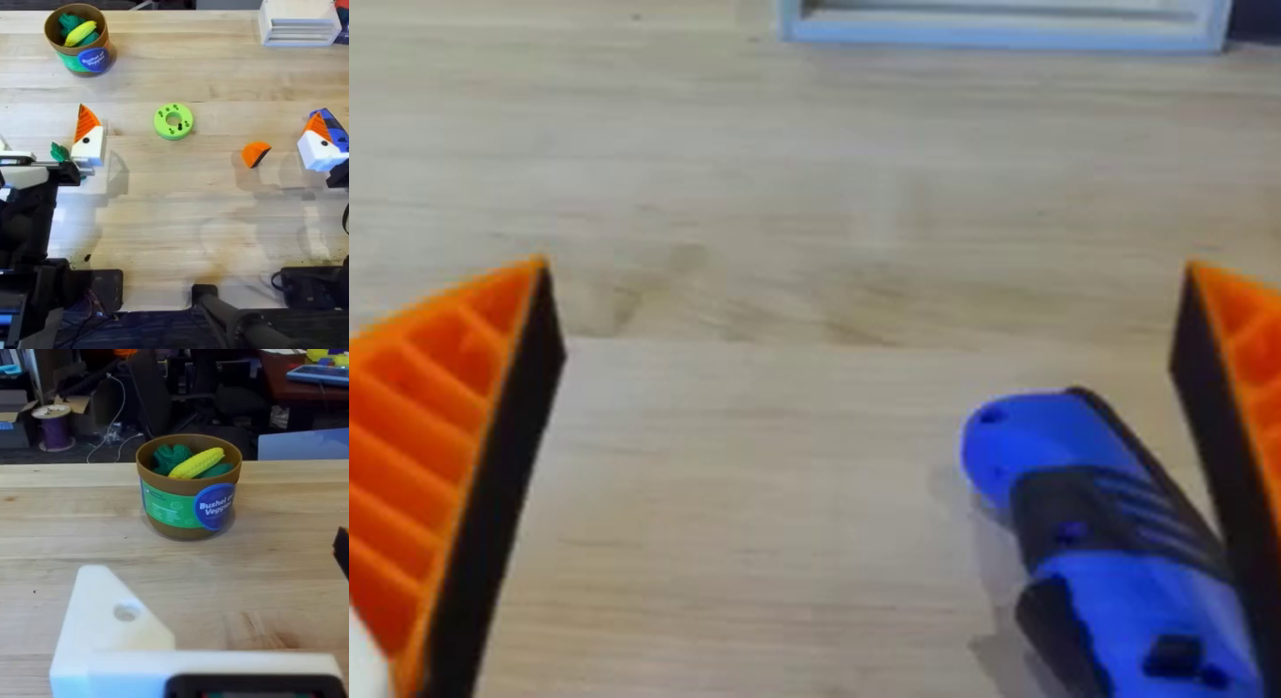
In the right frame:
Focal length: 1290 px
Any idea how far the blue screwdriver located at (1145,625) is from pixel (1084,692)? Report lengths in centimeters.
About 2.0 cm apart.
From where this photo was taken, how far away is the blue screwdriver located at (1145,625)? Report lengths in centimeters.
29.0 cm, roughly.
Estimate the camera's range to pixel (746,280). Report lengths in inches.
Roughly 16.7 in.
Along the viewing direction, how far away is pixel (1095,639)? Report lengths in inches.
It's 11.6 in away.
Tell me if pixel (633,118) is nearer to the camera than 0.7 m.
yep
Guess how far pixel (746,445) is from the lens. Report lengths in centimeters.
That's 37.6 cm.
